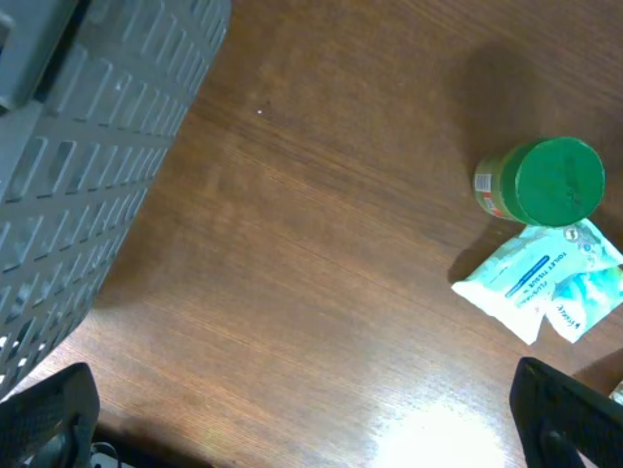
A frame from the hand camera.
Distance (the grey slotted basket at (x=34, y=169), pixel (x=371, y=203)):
28.0 cm
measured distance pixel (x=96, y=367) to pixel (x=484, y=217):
40.0 cm
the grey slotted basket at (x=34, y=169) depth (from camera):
16.5 cm
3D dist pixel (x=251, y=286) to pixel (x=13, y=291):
21.6 cm
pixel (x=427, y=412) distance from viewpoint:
41.7 cm
